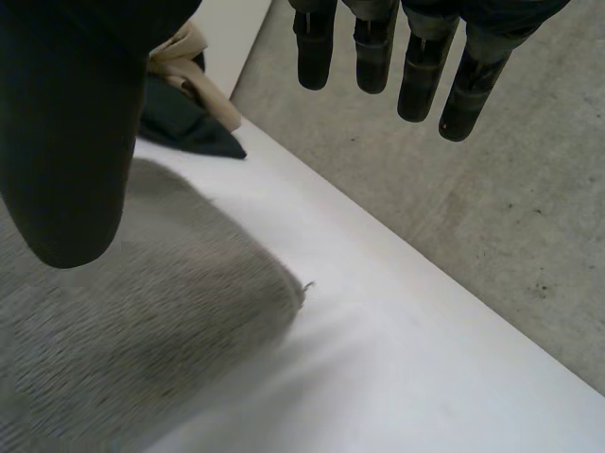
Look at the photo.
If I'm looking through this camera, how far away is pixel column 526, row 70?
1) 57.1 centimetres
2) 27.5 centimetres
1
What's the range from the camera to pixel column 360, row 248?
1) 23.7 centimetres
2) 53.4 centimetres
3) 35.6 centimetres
2
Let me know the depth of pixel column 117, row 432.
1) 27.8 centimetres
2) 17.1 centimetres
2
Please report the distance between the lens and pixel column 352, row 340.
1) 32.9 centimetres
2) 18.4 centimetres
1
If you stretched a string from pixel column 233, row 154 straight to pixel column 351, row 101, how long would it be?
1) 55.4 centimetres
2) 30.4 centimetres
2
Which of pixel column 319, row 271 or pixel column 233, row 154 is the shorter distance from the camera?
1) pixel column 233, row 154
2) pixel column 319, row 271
2
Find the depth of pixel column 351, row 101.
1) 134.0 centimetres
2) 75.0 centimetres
2
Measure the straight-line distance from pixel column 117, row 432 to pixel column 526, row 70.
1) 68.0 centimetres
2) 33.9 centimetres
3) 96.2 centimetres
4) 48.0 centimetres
1
